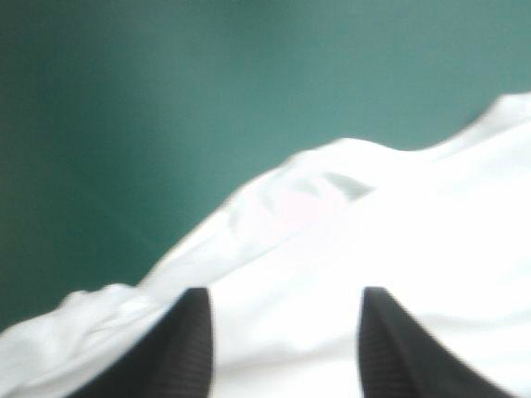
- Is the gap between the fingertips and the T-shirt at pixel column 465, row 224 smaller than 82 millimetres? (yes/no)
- no
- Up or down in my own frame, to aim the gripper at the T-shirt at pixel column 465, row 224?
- down
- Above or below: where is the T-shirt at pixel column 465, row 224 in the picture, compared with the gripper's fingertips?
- above
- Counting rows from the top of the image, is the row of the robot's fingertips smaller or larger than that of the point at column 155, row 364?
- smaller
